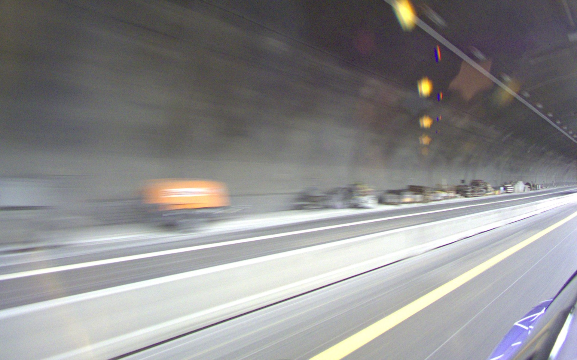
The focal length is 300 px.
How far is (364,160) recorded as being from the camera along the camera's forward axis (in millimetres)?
17182

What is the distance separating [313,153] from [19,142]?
35.1 feet

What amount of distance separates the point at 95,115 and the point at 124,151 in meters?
1.24

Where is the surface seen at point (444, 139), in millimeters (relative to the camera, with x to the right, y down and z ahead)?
(11979, -2679, 22442)

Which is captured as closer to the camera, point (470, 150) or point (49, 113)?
point (49, 113)

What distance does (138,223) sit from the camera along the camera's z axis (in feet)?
28.9

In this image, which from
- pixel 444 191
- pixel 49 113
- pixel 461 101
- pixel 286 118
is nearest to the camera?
pixel 49 113

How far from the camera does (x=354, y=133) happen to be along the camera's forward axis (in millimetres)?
15876

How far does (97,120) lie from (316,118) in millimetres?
8626

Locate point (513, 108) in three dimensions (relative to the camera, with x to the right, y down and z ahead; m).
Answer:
(18.29, -5.27, 23.81)

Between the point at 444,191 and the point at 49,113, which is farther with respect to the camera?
the point at 444,191

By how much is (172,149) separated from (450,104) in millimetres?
17347

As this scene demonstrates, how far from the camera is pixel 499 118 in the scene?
24.6 meters

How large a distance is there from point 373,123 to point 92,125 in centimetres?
1296

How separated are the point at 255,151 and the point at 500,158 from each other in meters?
32.8

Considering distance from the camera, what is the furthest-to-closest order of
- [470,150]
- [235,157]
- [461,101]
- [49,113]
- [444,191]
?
[470,150] → [444,191] → [461,101] → [235,157] → [49,113]

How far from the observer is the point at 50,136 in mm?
7968

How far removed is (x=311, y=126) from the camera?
45.1 ft

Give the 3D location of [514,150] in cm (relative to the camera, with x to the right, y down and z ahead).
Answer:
(2634, -293, 3428)

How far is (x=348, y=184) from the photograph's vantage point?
16.3 m

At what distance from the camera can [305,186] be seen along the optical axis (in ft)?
46.3

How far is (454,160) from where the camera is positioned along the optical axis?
25342 mm

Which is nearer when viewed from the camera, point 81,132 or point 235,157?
point 81,132
